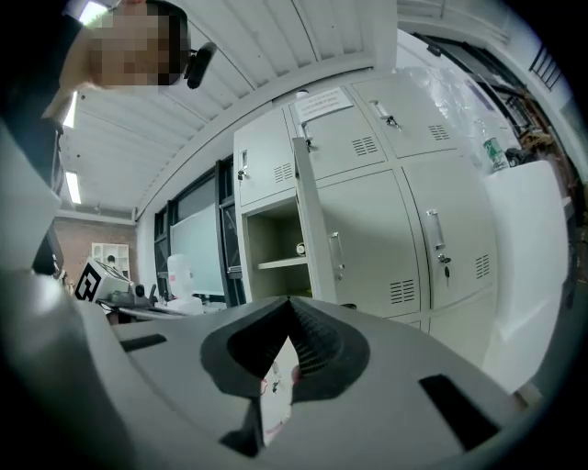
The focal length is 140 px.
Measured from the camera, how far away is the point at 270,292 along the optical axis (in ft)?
1.991

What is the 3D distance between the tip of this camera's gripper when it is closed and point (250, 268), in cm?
44.8

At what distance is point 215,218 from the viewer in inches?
68.78

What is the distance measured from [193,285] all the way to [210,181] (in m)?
1.567

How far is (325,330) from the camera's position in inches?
2.67

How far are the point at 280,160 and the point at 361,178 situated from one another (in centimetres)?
29.7

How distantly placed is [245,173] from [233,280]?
1.407 m

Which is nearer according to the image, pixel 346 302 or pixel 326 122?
pixel 346 302

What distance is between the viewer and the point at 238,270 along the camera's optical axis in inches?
56.25

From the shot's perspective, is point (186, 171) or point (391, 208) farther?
point (186, 171)

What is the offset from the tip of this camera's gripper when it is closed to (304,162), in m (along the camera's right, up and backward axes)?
(0.027, 0.155, -0.091)

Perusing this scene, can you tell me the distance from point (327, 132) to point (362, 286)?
51.8cm

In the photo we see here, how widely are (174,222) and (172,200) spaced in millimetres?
490

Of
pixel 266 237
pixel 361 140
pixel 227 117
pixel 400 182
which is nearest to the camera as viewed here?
pixel 400 182

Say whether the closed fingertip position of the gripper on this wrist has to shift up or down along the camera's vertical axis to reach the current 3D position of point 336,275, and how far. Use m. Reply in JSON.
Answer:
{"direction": "down", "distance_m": 0.080}

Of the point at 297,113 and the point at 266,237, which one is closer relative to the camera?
the point at 297,113

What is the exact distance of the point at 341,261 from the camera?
379 millimetres

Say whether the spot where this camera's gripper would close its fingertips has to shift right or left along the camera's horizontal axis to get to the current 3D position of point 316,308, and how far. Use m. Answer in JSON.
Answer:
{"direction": "right", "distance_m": 0.024}

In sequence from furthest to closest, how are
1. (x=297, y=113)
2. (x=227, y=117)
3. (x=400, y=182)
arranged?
1. (x=227, y=117)
2. (x=297, y=113)
3. (x=400, y=182)

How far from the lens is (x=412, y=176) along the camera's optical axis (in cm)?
31.3

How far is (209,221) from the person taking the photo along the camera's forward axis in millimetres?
1804

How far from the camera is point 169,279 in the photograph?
111.8cm

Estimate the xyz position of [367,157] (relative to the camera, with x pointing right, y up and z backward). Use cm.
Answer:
(23.6, 22.5, -36.9)

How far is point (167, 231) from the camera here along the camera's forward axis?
7.447ft

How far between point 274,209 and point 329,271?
41.8 centimetres

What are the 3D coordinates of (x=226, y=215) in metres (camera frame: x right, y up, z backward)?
(-0.812, 0.183, -1.629)

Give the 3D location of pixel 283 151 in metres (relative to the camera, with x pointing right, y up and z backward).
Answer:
(-0.031, 0.299, -0.489)
